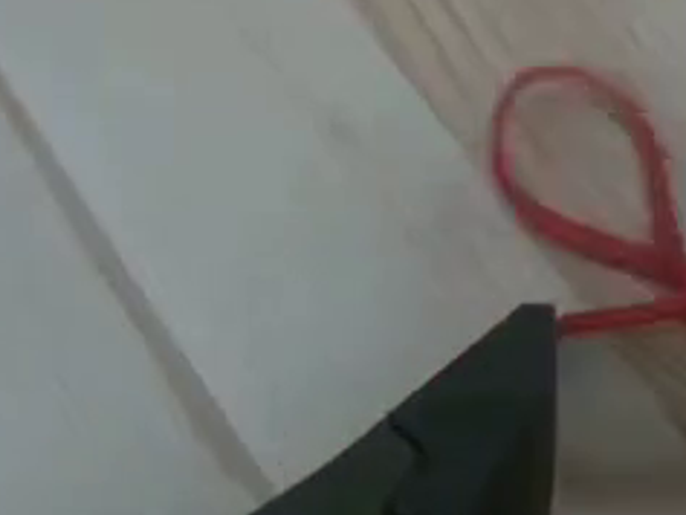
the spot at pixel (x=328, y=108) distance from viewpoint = 12.4 centimeters
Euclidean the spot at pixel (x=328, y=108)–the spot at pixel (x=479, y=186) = 2.2 centimeters
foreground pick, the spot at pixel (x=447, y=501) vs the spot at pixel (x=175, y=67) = the spot at pixel (x=447, y=501)
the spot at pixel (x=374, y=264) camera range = 12.0 centimeters
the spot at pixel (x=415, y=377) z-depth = 11.7 centimeters
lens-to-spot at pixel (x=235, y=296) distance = 12.6 centimeters
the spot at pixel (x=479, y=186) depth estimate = 11.6 centimeters
